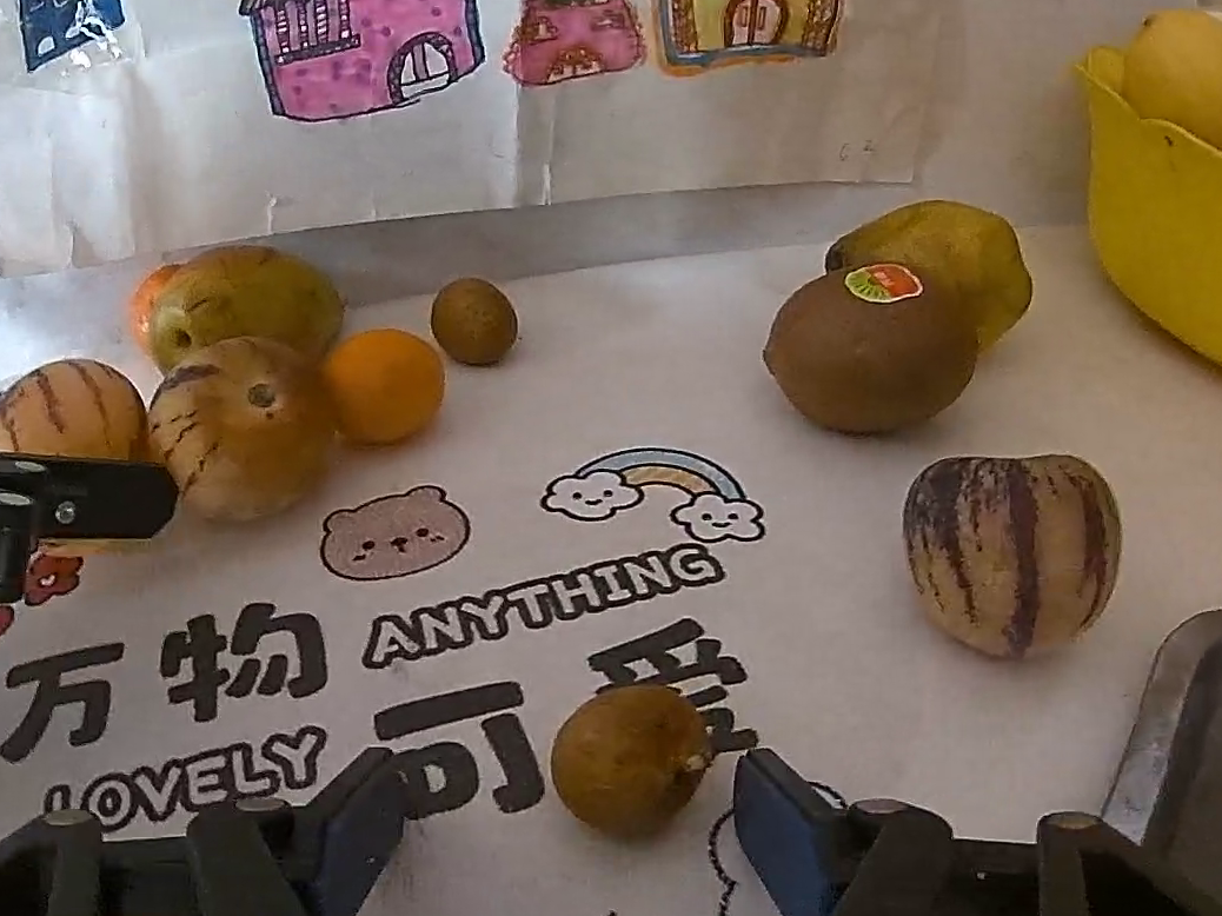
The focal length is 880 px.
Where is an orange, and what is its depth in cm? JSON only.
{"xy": [383, 373], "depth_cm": 23.1}
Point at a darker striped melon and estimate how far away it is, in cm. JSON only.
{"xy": [1011, 544], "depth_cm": 16.3}
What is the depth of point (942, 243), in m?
0.25
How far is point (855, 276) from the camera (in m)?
0.23
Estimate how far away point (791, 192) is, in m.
0.33
